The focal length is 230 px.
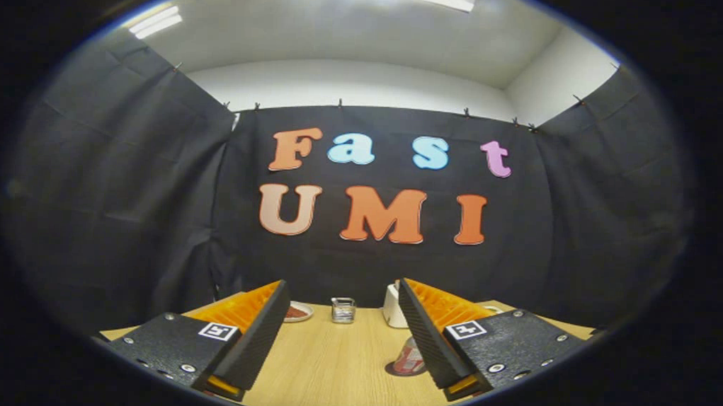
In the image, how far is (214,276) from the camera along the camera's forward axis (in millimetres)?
978

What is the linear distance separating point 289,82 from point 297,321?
1.893 meters

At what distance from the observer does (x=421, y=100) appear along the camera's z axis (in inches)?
65.27

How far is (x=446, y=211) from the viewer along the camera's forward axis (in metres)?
1.098

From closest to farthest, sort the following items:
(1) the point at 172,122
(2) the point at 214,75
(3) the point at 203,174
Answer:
(1) the point at 172,122 → (3) the point at 203,174 → (2) the point at 214,75

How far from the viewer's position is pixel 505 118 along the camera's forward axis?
1.712 m

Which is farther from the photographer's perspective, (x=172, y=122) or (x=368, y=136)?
(x=368, y=136)

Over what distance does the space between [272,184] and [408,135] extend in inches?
30.07

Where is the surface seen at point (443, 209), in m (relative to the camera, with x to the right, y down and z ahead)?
(0.408, 0.038, 1.098)

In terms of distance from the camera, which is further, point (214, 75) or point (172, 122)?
point (214, 75)

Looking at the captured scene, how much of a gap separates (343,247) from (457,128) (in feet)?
3.216

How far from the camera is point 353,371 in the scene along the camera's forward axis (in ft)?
1.488

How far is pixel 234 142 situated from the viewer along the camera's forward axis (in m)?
1.136

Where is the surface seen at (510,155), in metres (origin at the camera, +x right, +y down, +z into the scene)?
(0.915, -0.325, 1.170)

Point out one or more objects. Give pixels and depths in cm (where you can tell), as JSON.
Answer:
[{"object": "small bottle", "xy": [410, 357]}, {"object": "wooden table", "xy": [332, 370], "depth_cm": 45.2}, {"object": "white container", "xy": [392, 308]}, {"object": "small clear cup", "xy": [343, 310]}]

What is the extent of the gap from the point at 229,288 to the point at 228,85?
6.189 feet

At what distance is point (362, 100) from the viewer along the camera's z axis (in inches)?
62.88

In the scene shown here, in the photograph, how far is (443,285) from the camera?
1.030 meters
